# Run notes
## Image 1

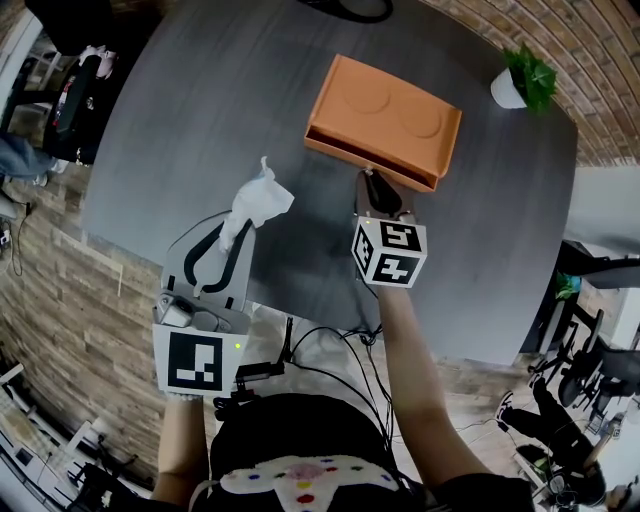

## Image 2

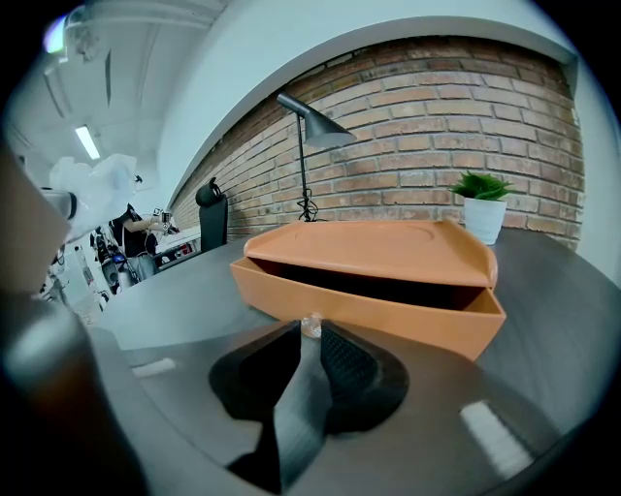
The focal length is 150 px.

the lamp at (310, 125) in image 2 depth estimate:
36.5cm.
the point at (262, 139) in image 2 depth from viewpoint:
68.1cm.
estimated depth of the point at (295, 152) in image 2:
61.0cm.
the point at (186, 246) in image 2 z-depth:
145.9cm.
